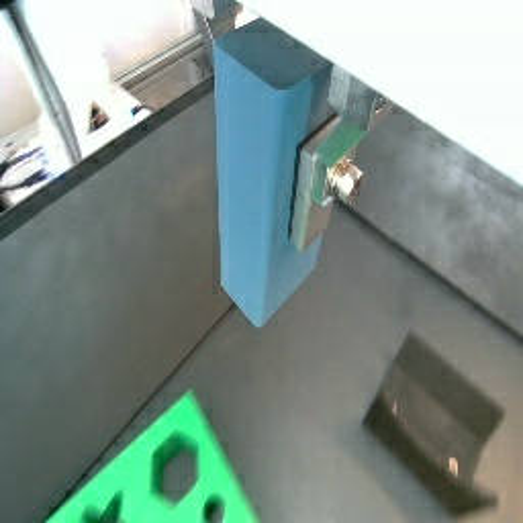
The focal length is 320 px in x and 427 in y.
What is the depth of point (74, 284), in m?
0.357
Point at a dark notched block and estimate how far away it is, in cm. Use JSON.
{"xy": [434, 419], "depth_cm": 39.0}
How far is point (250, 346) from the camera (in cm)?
44.4
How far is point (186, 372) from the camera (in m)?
0.426
